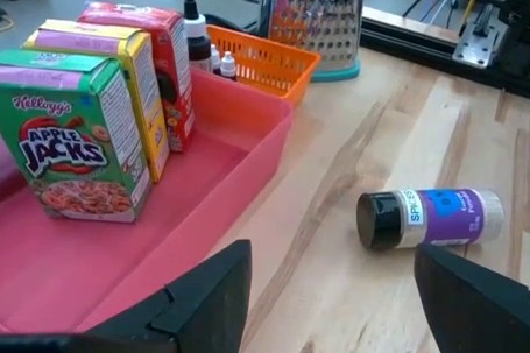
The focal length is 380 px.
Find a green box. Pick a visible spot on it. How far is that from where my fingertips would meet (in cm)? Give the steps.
Where the fingertips would meet: at (335, 256), depth ≈ 11.0 cm
Green box: at (55, 96), depth ≈ 22.3 cm
Forward = object depth - fingertip depth = 22.3 - 11.0 = 11.3 cm
Right of the fingertips ≈ -15.6 cm
Down from the fingertips ≈ -7.6 cm
Distance = sqrt(forward^2 + right^2 + down^2) = sqrt(11.3^2 + (-15.6)^2 + (-7.6)^2) = 20.7 cm
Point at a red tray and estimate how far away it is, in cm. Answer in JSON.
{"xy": [49, 273], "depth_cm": 26.7}
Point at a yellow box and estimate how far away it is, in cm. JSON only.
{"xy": [119, 42], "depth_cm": 25.6}
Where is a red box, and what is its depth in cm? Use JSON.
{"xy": [159, 20], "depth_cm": 29.3}
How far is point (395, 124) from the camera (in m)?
0.451
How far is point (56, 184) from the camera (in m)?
0.272
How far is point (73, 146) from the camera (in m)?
0.248
